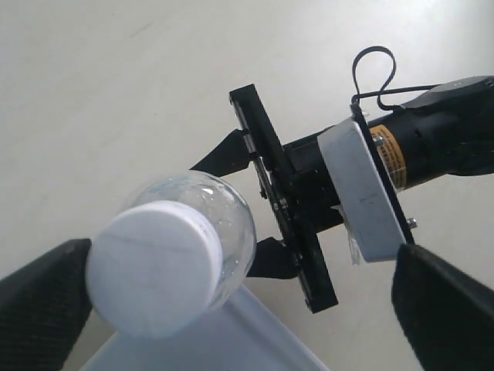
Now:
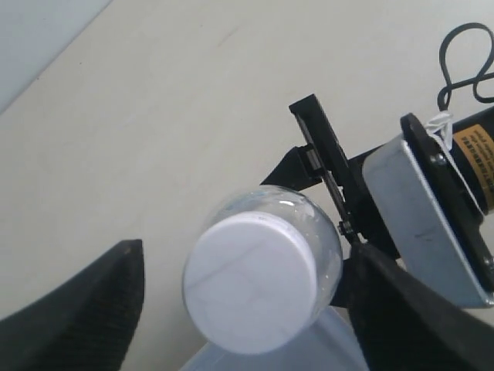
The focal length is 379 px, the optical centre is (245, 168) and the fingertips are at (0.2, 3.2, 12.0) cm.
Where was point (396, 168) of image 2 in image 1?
[349, 144]
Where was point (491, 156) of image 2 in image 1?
[392, 149]
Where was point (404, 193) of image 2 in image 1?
[354, 164]
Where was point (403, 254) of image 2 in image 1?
[349, 217]
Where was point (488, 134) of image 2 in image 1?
[390, 132]
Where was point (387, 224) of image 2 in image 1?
[338, 191]
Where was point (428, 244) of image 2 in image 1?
[370, 206]
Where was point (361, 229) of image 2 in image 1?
[296, 204]
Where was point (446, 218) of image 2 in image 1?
[384, 185]
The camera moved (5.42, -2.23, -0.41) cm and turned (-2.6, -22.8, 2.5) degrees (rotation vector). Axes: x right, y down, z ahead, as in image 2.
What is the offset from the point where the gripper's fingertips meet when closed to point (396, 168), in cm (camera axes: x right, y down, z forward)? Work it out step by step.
In image 1: (349, 144)
Lens distortion: small
Corrected for the turn = (349, 144) rotated by (2.6, 22.8, -2.5) degrees = (542, 110)
Parallax in x = 542 − 396 = 146 px
Pixels from centre = 542 − 245 = 297 px
Depth = (focal length × move right − pixels from centre × move ahead) ÷ parallax = (379 × 5.42 − 297 × (-0.41)) ÷ 146 = (2054.18 − (-121.77)) ÷ 146 = 2175.95 ÷ 146 = 14.9 cm
Right of the camera = (x − centre x) × depth ÷ focal length = (396 − 245) × 14.9 ÷ 379 = 5.9 cm
Down from the camera = (y − centre y) × depth ÷ focal length = (168 − 168) × 14.9 ÷ 379 = 0.0 cm
From the fingertips = (right, down, depth) − fingertips = (5.9, 0.0, 14.9) − (0.2, 3.2, 12.0) = (5.7, -3.2, 2.9) cm
If I closed now, would that point be between the fingertips? no
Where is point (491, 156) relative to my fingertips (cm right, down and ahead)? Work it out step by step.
In image 1: (392, 149)
Lens distortion: small
Corrected for the turn = (392, 149) rotated by (2.6, 22.8, -2.5) degrees = (610, 111)
Parallax in x = 610 − 491 = 119 px
Pixels from centre = 610 − 245 = 365 px
Depth = (focal length × move right − pixels from centre × move ahead) ÷ parallax = (379 × 5.42 − 365 × (-0.41)) ÷ 119 = (2054.18 − (-149.65)) ÷ 119 = 2203.83 ÷ 119 = 18.5 cm
Right of the camera ≈ 11.8 cm
Down from the camera ≈ -0.6 cm
From the fingertips = (right, down, depth) − fingertips = (11.8, -0.6, 18.5) − (0.2, 3.2, 12.0) = (11.6, -3.8, 6.5) cm
If I closed now, would that point be between the fingertips? no
